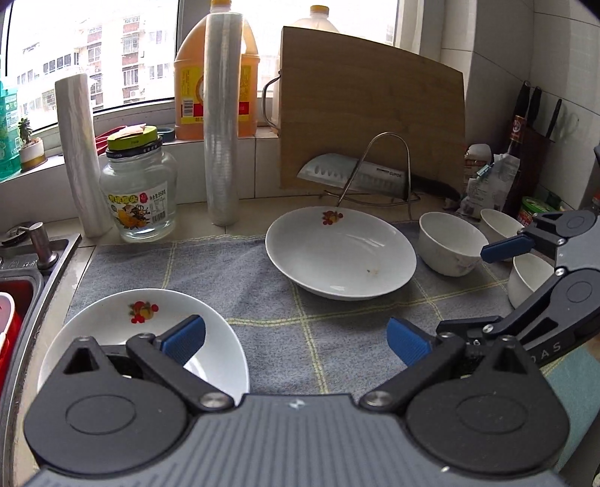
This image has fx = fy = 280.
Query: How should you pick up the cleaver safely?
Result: By the handle, keeping clear of the blade.
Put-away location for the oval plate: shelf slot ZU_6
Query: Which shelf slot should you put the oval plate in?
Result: The oval plate should go in shelf slot ZU_6.
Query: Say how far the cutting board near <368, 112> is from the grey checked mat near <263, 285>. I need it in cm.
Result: Roughly 29.7 centimeters.
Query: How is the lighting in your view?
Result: Daylight comes in through the window, which looks very bright and partly washed out.
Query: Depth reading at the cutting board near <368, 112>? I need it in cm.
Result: Its depth is about 37.9 centimeters.
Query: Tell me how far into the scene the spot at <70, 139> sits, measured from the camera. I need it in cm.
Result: The spot at <70, 139> sits about 26.6 centimeters away.
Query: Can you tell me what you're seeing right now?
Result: I see a kitchen counter by a window, with white dishes on a grey cloth, a wooden board, a cleaver, a jar and large bottles, and gripper jaws in the foreground.
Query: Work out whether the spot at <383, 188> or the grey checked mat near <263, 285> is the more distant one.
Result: The spot at <383, 188> is further away.
